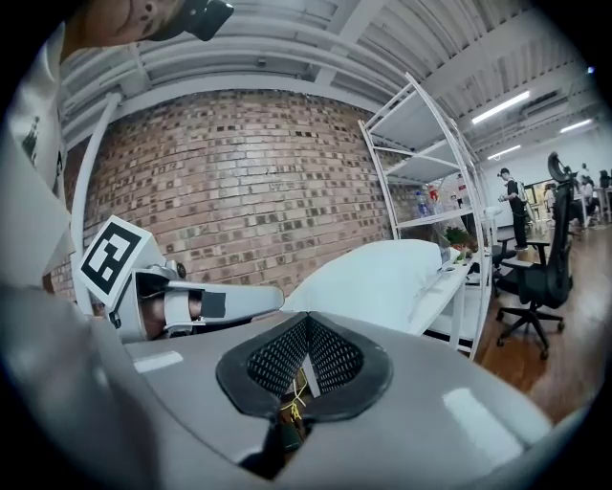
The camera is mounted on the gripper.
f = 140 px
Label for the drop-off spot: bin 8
**Which has the larger depth value, the point at (x=412, y=263) or the point at (x=232, y=211)?**
the point at (x=232, y=211)

**Find the depth of the spot at (x=382, y=278). Answer in centimetres.**
approx. 28.3 centimetres

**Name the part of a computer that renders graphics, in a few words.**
The graphics processing unit (GPU)

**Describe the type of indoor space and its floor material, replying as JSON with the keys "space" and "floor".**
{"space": "open workspace or office", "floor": "wood"}

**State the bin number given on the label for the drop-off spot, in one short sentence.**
The drop-off spot is bin 8.

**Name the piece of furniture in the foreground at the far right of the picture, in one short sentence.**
It is a black office chair on wheels.

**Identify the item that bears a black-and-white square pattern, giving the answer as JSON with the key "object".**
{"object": "fiducial marker"}

**Can you estimate how far the point at (x=399, y=182) is from the spot at (x=382, y=278)? Answer in centimetres.**
approx. 135.0 centimetres

